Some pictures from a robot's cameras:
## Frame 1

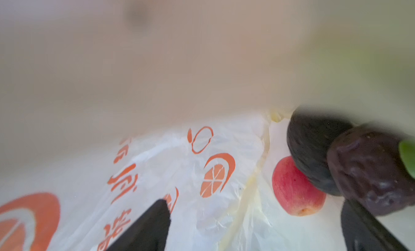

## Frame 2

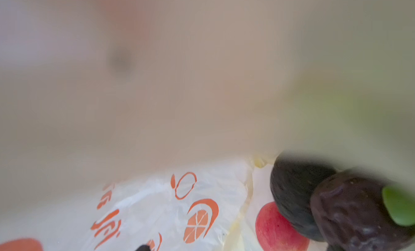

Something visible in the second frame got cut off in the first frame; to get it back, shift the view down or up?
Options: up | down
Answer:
up
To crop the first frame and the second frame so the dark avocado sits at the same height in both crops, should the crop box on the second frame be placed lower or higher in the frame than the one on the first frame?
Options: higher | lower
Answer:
lower
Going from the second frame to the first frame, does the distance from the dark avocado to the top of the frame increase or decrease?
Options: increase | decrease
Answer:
decrease
